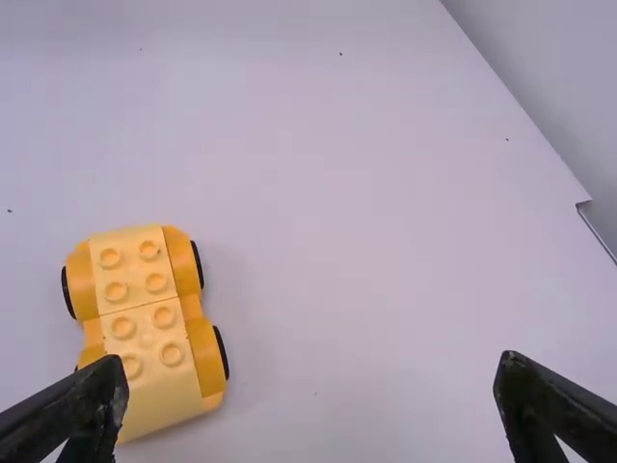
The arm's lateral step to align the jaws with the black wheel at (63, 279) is 4.4in left.
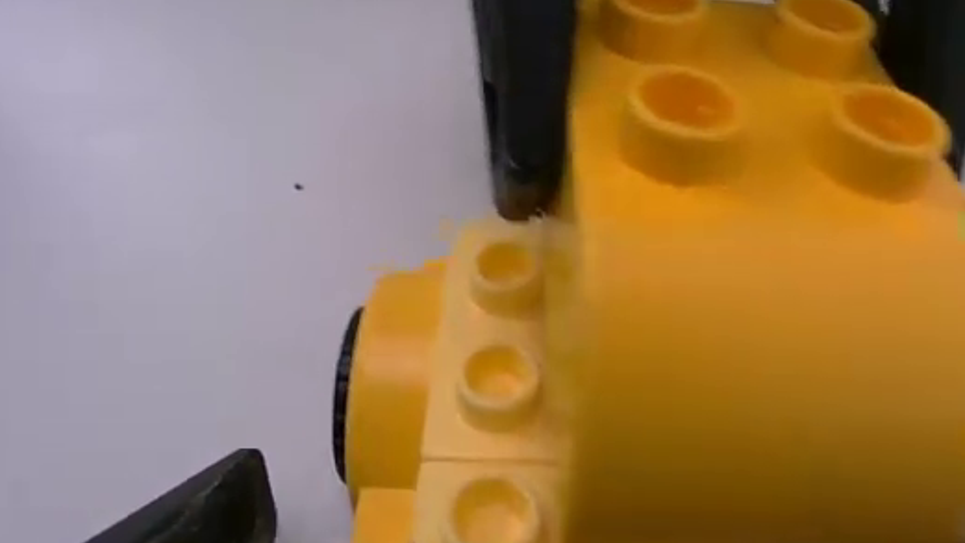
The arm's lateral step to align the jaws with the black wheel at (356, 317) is 1.2in left.
